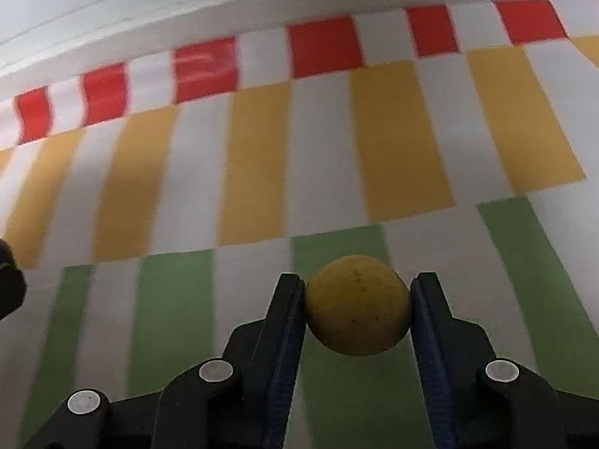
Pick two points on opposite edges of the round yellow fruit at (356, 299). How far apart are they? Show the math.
True span ≈ 2.6 cm
Edge pixels: (352, 254), (363, 356)
Span in the image = √((363 − 352)² + (356 − 254)²) = 103 px
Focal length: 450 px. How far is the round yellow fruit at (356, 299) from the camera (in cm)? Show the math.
Distance from the camera = focal length × true span ÷ span in the image = 450 × 2.6 ÷ 103 = 11.4 cm
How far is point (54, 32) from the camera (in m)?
0.250
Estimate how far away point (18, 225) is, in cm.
20.4
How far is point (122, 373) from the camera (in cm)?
14.5
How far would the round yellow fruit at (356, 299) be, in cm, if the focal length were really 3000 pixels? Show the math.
Distance from the camera = focal length × true span ÷ span in the image = 3000 × 2.6 ÷ 103 = 75.7 cm
